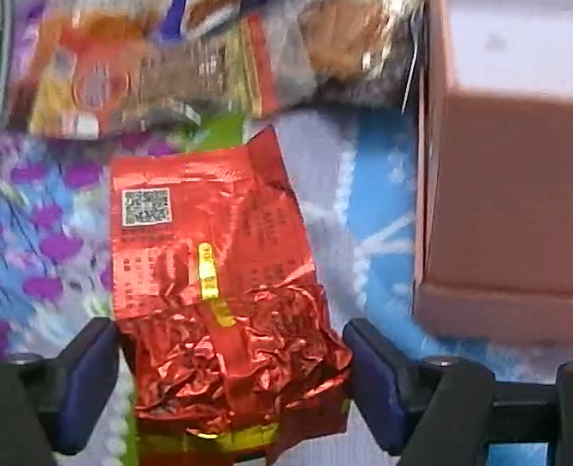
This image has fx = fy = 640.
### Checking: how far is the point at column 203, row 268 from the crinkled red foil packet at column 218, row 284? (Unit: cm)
0.6 cm

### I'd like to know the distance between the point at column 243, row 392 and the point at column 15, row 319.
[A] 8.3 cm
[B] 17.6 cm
[B]

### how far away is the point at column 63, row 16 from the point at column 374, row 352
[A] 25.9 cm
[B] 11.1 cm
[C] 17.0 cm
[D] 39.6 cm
[D]

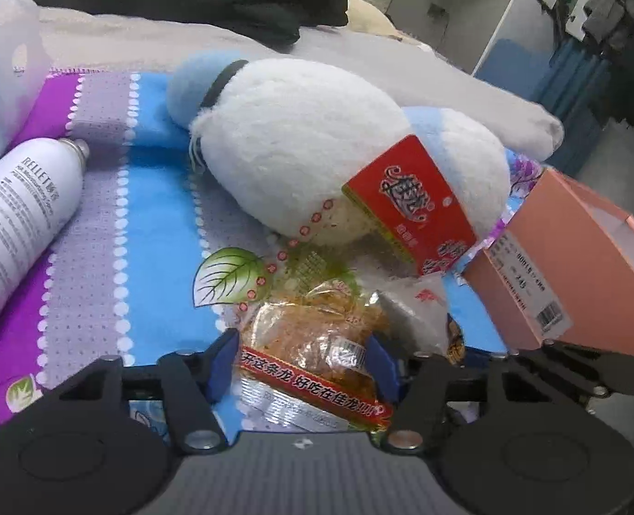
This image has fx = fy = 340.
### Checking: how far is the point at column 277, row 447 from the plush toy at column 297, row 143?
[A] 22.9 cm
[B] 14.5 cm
[B]

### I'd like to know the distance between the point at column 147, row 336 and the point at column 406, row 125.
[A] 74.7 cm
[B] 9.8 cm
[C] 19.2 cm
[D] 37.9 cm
[C]

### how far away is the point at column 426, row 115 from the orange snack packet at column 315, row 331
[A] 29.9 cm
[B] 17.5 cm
[B]

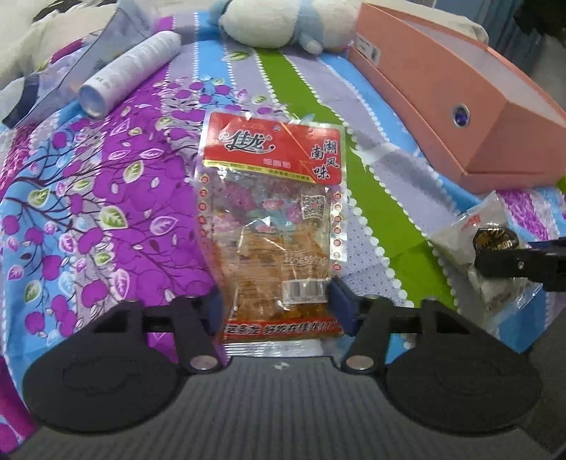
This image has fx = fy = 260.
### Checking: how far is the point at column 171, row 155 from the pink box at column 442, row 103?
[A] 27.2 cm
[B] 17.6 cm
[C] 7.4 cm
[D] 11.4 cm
[A]

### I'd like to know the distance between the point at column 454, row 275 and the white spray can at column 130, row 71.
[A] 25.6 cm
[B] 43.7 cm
[B]

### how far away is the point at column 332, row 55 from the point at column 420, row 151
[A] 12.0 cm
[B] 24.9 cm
[B]

